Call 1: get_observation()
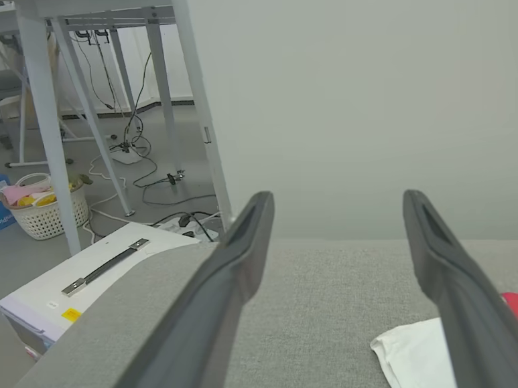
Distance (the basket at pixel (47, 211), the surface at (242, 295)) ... 53 inches.
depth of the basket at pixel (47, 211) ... 49 inches.
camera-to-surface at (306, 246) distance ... 17 inches.
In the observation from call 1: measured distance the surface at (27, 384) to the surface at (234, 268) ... 14 inches.
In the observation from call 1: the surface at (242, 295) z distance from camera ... 3 inches.
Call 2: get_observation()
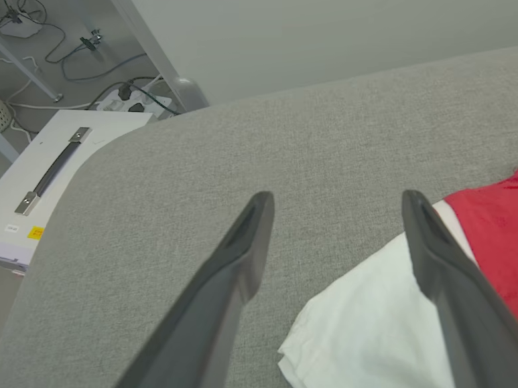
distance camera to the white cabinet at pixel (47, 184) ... 26 inches.
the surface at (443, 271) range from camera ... 3 inches.
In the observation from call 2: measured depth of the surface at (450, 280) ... 3 inches.
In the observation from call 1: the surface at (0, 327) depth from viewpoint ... 37 inches.
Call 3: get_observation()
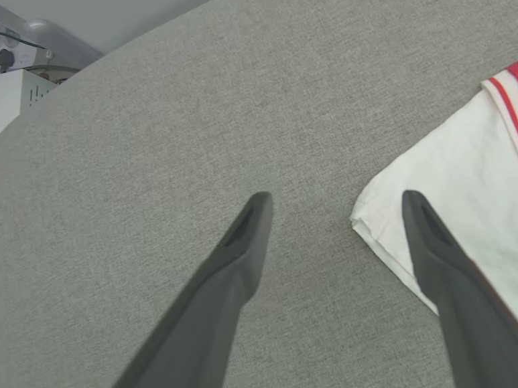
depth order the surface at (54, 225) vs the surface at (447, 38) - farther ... The surface at (54, 225).
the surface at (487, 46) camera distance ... 7 inches.
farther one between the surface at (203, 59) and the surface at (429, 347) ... The surface at (203, 59).
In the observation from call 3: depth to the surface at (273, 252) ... 9 inches.
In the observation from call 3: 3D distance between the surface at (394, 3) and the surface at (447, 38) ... 2 inches.
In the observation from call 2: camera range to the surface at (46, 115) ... 44 inches.
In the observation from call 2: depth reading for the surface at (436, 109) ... 10 inches.
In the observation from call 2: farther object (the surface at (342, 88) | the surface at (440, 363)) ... The surface at (342, 88).
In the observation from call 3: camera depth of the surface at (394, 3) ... 8 inches.
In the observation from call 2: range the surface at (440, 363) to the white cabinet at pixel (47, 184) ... 27 inches.
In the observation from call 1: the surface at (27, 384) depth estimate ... 13 inches.
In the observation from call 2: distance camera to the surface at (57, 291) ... 11 inches.
